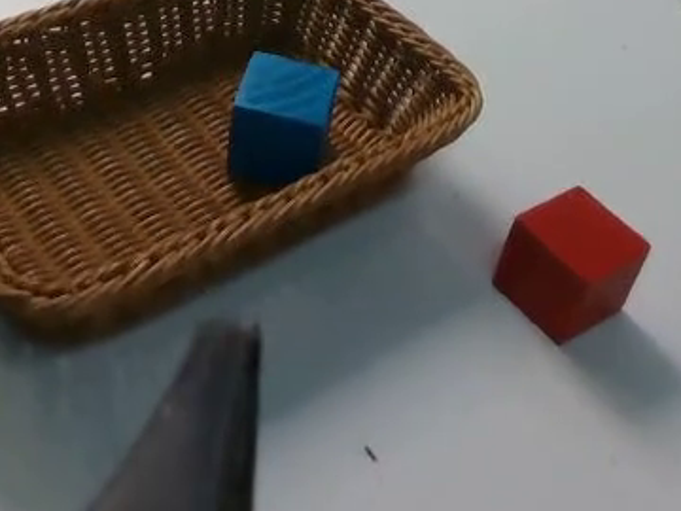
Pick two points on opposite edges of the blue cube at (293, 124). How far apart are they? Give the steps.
Actual span ≈ 4.9 cm
Edges: (234, 114), (327, 130)
Span in pixels = sqrt((327 - 234)^2 + (130 - 114)^2) = 94 px
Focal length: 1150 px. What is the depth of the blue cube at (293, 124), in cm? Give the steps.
Depth = focal length * actual span / span in pixels = 1150 * 4.9 / 94 = 59.9 cm
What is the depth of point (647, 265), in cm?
63.3
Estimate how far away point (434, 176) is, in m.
0.669
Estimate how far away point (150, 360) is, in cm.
54.3
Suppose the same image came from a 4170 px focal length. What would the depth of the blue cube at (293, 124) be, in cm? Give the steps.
Depth = focal length * actual span / span in pixels = 4170 * 4.9 / 94 = 217.4 cm
